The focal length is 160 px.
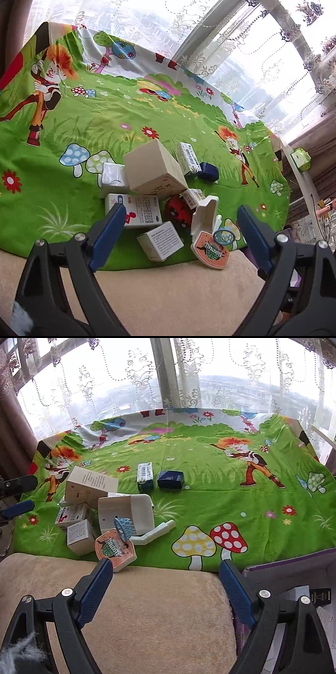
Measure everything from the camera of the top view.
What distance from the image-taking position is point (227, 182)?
39.1cm

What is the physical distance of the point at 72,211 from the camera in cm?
18.1

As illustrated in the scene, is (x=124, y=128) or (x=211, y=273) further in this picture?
(x=124, y=128)

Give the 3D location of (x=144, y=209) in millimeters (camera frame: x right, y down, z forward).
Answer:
(-31, 52, 196)

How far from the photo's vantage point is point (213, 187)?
35.2 centimetres

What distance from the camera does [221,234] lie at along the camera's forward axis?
23.5 centimetres

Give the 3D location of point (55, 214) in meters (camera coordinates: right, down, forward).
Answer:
(-0.149, 0.062, 0.166)

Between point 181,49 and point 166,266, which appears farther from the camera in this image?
point 181,49

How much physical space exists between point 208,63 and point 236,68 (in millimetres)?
133

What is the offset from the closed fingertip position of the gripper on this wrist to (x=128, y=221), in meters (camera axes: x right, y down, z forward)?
(-0.058, 0.034, 0.047)

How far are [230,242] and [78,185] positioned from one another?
240 mm

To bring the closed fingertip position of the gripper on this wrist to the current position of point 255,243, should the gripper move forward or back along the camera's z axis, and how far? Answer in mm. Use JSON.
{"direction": "back", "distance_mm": 56}

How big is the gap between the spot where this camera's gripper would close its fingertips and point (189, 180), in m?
0.194

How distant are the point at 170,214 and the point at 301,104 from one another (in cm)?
90.9

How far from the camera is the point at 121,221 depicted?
105mm

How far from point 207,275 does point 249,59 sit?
0.755m

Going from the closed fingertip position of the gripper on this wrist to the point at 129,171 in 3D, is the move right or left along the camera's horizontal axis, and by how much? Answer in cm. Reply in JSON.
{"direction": "left", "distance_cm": 5.7}

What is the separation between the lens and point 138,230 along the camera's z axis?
0.218m

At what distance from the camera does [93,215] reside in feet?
0.637

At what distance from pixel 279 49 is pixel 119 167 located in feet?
2.473

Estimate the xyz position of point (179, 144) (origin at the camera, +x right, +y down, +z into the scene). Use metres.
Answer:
(0.024, -0.050, 0.332)

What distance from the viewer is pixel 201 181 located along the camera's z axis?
34.0 cm

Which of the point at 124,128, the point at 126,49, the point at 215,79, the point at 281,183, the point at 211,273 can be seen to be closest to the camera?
the point at 211,273

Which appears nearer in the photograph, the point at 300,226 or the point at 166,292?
the point at 166,292

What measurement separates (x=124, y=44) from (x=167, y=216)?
0.554 metres

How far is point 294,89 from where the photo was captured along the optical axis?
54.5 centimetres

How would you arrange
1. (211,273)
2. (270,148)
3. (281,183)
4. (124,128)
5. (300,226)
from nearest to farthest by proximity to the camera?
(211,273), (124,128), (281,183), (270,148), (300,226)
